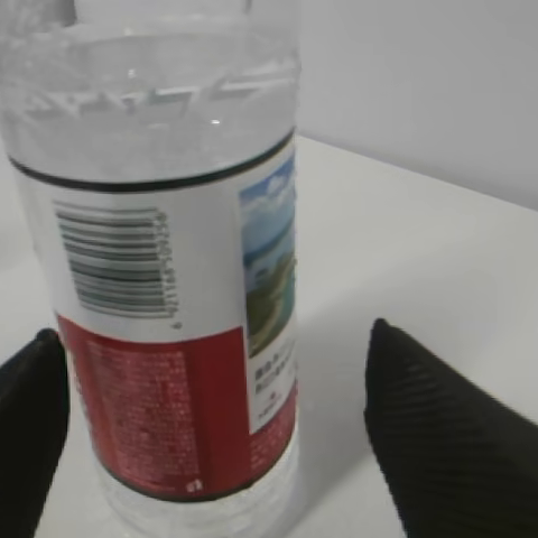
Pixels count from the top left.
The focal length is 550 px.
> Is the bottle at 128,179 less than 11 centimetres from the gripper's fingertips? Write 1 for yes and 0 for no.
1
